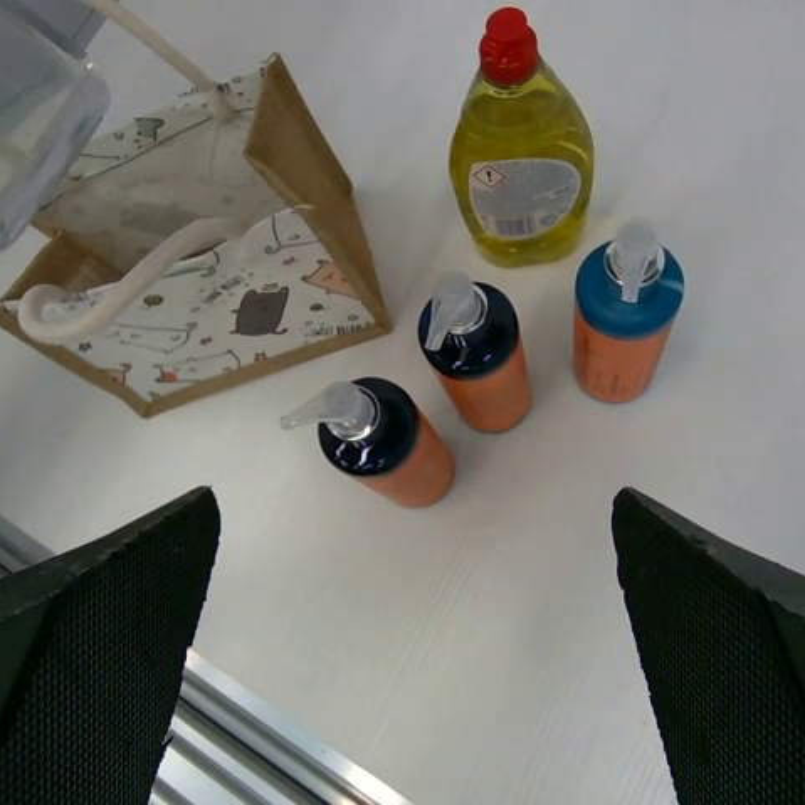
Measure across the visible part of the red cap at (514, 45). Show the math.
Actual size ≈ 2.8 cm
Edge pixels: (479, 49), (536, 43)
Apparent size = sqrt((536 - 479)^2 + (49 - 43)^2) = 57 px
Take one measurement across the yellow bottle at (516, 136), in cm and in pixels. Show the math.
Actual size ≈ 8.2 cm
Edge pixels: (454, 136), (590, 136)
Apparent size = 590 - 454 = 136 px
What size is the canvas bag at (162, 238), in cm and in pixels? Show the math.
Actual size ≈ 26.3 cm
Edge pixels: (4, 294), (345, 175)
Apparent size = sqrt((345 - 4)^2 + (294 - 175)^2) = 361 px
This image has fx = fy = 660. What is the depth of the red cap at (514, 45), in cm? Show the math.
Distance = focal length * actual size / apparent size = 660 * 2.8 / 57 = 32.4 cm
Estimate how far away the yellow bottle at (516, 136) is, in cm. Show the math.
Distance = focal length * actual size / apparent size = 660 * 8.2 / 136 = 39.8 cm
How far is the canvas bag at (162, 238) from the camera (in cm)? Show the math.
Distance = focal length * actual size / apparent size = 660 * 26.3 / 361 = 48.1 cm
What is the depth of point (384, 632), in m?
0.451
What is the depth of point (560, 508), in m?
0.450
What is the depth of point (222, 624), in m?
0.476
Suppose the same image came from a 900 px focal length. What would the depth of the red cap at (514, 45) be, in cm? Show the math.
Distance = focal length * actual size / apparent size = 900 * 2.8 / 57 = 44.2 cm
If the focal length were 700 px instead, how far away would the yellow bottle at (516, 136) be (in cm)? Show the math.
Distance = focal length * actual size / apparent size = 700 * 8.2 / 136 = 42.2 cm
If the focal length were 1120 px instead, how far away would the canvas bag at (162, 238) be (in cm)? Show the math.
Distance = focal length * actual size / apparent size = 1120 * 26.3 / 361 = 81.6 cm
